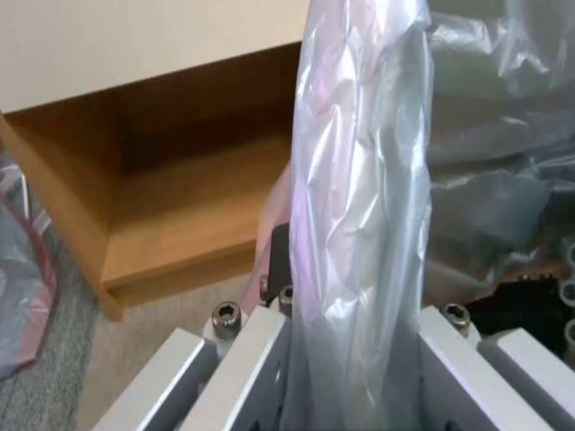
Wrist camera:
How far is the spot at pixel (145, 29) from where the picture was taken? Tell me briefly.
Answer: 312 millimeters or so.
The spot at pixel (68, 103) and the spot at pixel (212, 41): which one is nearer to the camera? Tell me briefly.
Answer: I'd say the spot at pixel (212, 41).
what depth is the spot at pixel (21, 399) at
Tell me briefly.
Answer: Maybe 467 millimeters.
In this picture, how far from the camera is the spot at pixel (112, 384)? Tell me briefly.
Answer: Roughly 465 millimeters from the viewpoint.
